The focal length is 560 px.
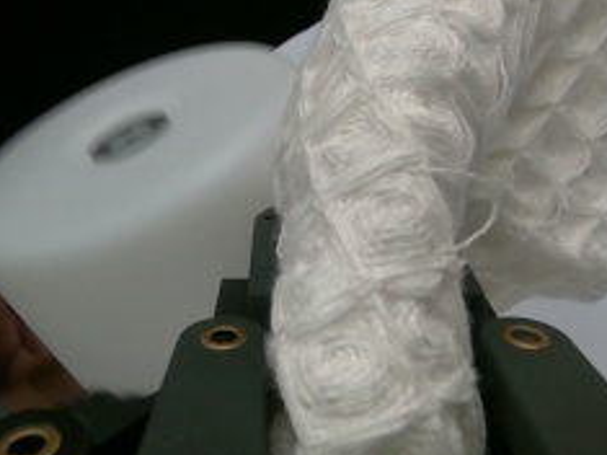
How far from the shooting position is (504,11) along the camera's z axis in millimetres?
80

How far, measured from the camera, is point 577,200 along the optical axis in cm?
11.1

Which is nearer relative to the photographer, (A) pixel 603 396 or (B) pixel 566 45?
(A) pixel 603 396

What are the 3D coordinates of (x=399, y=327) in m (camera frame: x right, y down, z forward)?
(0.011, 0.011, 0.064)

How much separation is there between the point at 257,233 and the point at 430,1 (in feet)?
0.156

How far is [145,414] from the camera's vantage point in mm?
72

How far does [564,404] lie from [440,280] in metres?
0.019

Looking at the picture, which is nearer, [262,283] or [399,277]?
[399,277]

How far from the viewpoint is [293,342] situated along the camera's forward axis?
68 millimetres

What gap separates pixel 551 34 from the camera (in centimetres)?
9.5

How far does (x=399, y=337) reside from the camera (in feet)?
0.208

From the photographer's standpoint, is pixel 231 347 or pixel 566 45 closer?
pixel 231 347

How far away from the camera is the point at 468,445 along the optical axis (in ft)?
0.211

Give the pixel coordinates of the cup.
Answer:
[125, 208]

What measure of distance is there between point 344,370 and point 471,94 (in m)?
0.041

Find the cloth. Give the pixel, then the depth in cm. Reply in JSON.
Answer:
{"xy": [435, 169], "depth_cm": 7.1}

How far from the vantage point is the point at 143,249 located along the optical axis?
133 millimetres

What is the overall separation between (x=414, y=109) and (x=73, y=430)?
0.181 feet

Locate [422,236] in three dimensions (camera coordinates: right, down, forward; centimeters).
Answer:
(1.4, 0.1, 6.7)
